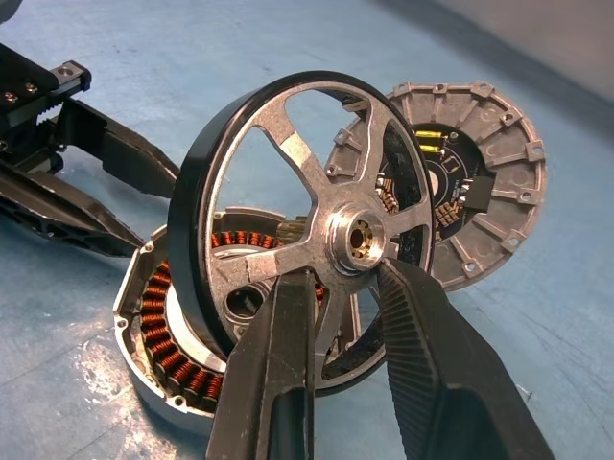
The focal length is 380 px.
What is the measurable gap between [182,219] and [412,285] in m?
0.053

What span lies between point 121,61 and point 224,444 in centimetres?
31.9

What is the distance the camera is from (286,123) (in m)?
0.097

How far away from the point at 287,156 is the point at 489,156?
3.72 inches

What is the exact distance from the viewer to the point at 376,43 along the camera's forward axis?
17.68 inches

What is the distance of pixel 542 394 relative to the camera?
0.188 m

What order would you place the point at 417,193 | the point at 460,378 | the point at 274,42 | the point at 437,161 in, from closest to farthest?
1. the point at 460,378
2. the point at 417,193
3. the point at 437,161
4. the point at 274,42

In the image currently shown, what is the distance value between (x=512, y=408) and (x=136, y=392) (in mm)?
140

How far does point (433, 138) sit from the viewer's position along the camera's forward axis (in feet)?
0.535

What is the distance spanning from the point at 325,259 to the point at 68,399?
119 millimetres

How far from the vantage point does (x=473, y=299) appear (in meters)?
0.218

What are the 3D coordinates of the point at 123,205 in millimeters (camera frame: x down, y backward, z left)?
(-13, -204, 98)

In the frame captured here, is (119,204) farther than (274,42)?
No

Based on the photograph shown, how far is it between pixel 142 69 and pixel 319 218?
265 millimetres

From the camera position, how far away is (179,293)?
0.294 ft

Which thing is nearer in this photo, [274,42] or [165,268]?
[165,268]

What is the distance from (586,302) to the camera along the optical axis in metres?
0.237

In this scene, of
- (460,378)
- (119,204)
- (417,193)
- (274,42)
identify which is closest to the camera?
(460,378)

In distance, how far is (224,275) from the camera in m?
0.087

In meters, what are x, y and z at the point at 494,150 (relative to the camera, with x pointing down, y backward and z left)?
(-0.032, -0.149, -0.076)

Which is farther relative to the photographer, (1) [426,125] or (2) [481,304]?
(2) [481,304]

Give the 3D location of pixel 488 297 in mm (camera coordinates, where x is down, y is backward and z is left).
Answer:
(40, -222, -110)

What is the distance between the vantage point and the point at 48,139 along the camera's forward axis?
0.598 ft
